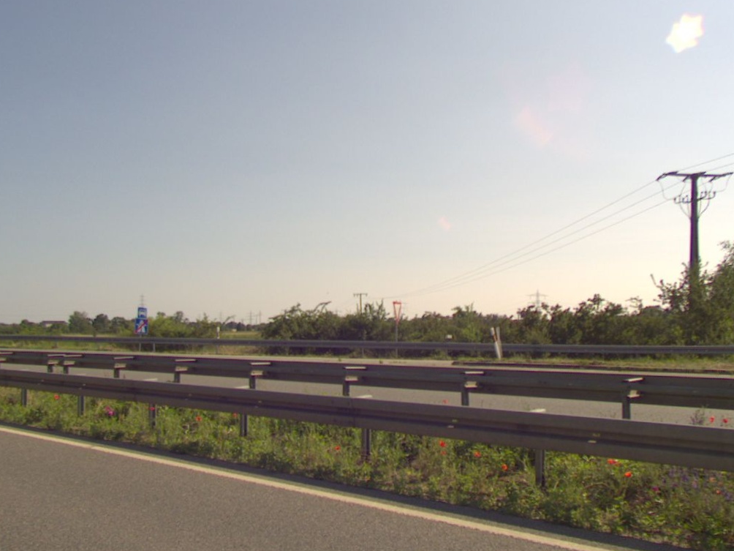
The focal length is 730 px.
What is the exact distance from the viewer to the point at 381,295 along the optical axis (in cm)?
3826

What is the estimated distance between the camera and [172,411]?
420 inches

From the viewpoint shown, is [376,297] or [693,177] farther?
[693,177]

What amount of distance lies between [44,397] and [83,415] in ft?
4.65

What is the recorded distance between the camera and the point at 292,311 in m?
39.6

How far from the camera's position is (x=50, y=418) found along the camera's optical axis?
35.0 feet

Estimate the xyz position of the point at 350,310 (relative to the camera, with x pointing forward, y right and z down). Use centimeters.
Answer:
(3745, -86, 178)

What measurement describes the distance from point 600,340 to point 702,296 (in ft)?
16.6

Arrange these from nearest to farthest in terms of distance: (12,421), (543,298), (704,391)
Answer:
1. (704,391)
2. (12,421)
3. (543,298)

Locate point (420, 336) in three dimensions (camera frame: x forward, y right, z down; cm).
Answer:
(3656, 263, 301)

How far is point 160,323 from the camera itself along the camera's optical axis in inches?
1734

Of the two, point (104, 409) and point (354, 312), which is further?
point (354, 312)

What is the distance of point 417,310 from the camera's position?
38.2 meters

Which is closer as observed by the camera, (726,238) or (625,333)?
(625,333)

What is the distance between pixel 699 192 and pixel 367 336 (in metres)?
28.1

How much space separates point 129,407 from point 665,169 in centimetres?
4823

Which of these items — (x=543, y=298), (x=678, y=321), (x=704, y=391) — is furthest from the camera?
(x=543, y=298)

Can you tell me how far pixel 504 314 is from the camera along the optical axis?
3642 centimetres

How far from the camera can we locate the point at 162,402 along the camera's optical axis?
34.7 ft

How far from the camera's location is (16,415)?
1133 centimetres

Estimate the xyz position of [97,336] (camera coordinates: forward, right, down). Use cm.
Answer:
(3943, -1480, 331)

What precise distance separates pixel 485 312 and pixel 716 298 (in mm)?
11013

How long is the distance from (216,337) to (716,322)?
24.3 metres
